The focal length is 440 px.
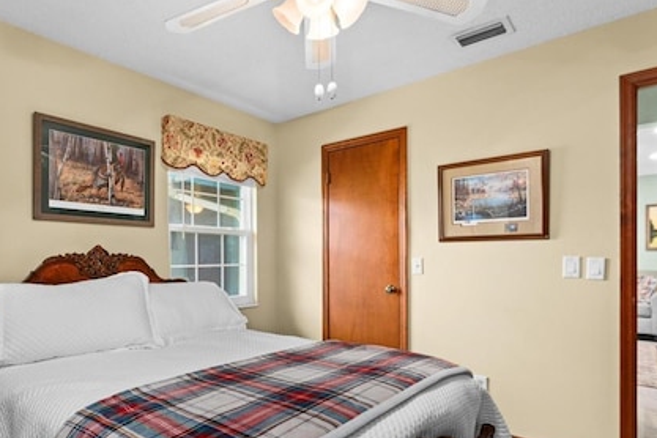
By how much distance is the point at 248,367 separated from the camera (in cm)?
174

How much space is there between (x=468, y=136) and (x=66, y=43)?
2652 millimetres

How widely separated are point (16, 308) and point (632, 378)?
10.5 ft

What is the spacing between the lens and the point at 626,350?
2610 millimetres

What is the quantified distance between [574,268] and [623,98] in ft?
3.17

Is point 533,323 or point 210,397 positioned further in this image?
point 533,323

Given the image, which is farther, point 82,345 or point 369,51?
point 369,51

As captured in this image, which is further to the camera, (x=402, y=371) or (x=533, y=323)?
(x=533, y=323)

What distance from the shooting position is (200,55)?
2844 millimetres

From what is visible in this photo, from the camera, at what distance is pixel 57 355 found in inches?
70.6

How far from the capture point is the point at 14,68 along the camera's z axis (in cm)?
230

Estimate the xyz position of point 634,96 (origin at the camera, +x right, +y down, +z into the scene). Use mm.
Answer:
(1629, -646, 2749)

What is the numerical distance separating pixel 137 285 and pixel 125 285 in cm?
8

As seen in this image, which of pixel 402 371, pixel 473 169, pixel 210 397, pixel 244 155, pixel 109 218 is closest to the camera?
pixel 210 397

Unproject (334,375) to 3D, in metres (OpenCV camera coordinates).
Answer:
(0.02, 0.60, 1.65)

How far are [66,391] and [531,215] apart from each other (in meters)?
2.73

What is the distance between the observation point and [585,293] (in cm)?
277

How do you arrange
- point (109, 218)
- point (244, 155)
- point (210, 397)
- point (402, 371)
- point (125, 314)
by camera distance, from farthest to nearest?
point (244, 155), point (109, 218), point (125, 314), point (402, 371), point (210, 397)

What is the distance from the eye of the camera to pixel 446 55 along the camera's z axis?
3092mm

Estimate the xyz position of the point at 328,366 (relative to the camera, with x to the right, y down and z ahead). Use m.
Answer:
(-0.01, 0.62, 1.80)

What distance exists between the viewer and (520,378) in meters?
2.91

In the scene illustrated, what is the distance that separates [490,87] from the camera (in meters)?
3.17

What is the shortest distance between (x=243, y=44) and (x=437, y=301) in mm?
2172
